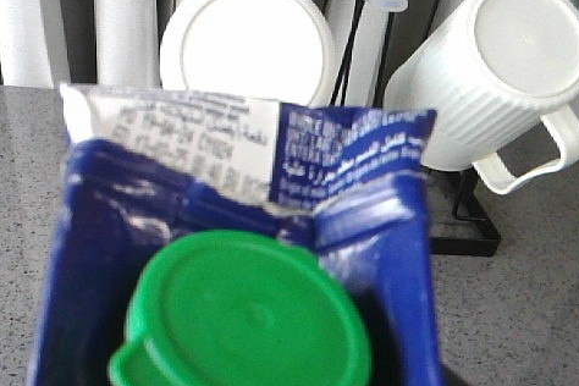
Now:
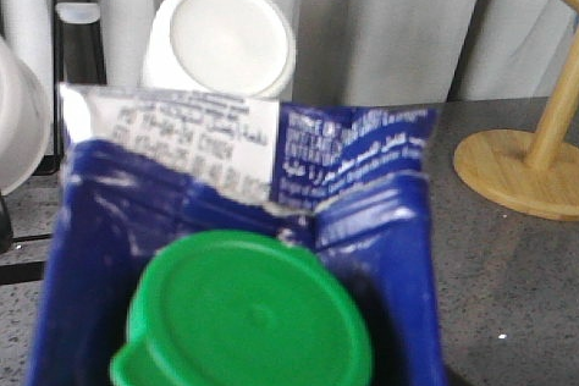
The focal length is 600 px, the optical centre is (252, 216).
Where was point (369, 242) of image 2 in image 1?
moved
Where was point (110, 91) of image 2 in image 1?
moved
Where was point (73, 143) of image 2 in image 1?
moved
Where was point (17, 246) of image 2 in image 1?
hidden
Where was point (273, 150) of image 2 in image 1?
moved
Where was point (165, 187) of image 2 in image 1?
moved
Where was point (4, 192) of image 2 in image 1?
hidden
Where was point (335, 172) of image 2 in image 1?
moved
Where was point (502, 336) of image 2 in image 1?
out of view
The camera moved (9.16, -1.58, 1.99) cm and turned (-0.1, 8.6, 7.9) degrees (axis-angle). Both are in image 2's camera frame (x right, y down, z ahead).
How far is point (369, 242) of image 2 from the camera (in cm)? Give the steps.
In image 1: it moved, so can't triangulate
Depth by eye ≈ 9.2 cm
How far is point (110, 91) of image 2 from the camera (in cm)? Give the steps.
In image 1: it moved, so can't triangulate
Depth by eye ≈ 10.1 cm
